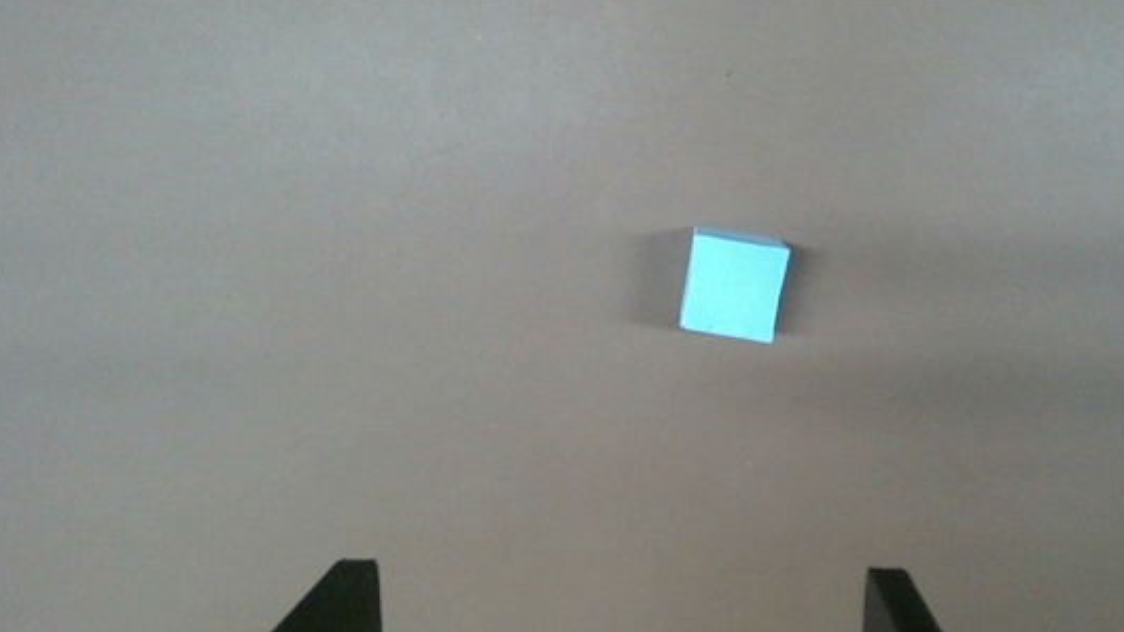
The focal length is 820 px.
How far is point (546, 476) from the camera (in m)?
0.596
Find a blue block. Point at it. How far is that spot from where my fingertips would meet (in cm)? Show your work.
Where the fingertips would meet: at (623, 614), depth ≈ 16.4 cm
Blue block: at (736, 272), depth ≈ 50.6 cm
Forward = object depth - fingertip depth = 50.6 - 16.4 = 34.2 cm
Right of the fingertips ≈ 4.9 cm
Down from the fingertips ≈ -8.2 cm
Distance = sqrt(forward^2 + right^2 + down^2) = sqrt(34.2^2 + 4.9^2 + (-8.2)^2) = 35.5 cm
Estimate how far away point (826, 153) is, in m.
0.550
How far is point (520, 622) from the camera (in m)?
0.618
